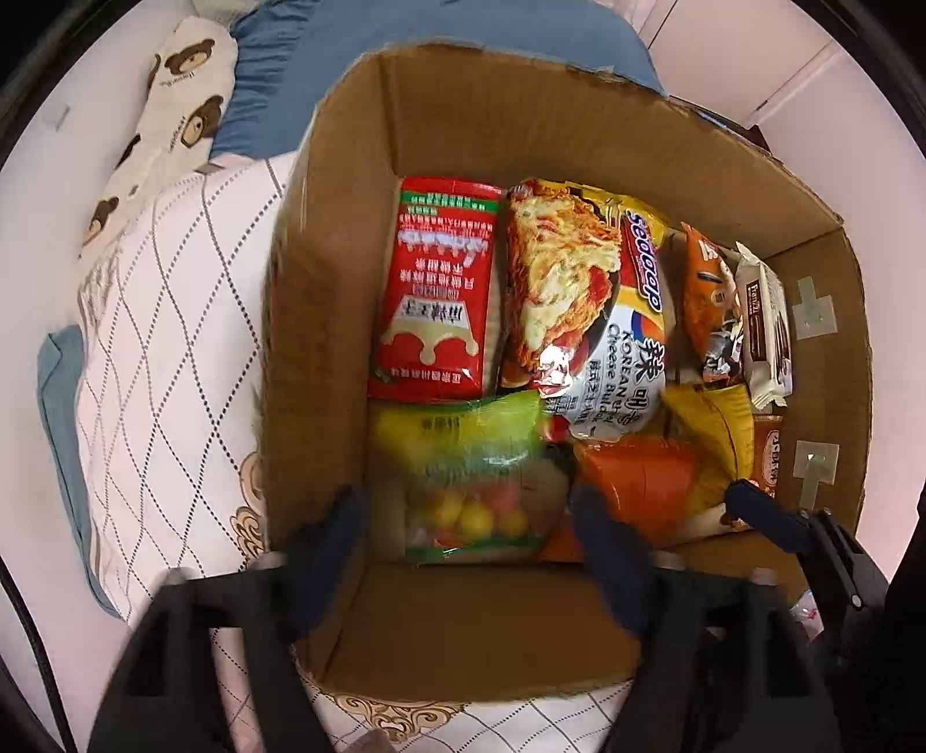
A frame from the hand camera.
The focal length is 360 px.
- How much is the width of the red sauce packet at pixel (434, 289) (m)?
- The width of the red sauce packet at pixel (434, 289) is 0.056 m.
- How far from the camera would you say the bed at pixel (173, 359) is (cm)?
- The bed at pixel (173, 359) is at a depth of 18.9 cm.
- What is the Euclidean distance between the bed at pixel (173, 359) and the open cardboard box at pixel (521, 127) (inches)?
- The direct distance between the bed at pixel (173, 359) and the open cardboard box at pixel (521, 127) works out to 10.4 in.
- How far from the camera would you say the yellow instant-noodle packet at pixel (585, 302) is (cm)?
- In this image, the depth of the yellow instant-noodle packet at pixel (585, 302) is roughly 16.5 cm.
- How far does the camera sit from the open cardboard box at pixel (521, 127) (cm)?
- The open cardboard box at pixel (521, 127) has a depth from the camera of 13.9 cm.
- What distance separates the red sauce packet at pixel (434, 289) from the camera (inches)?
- From the viewpoint of this photo, the red sauce packet at pixel (434, 289) is 7.2 in away.
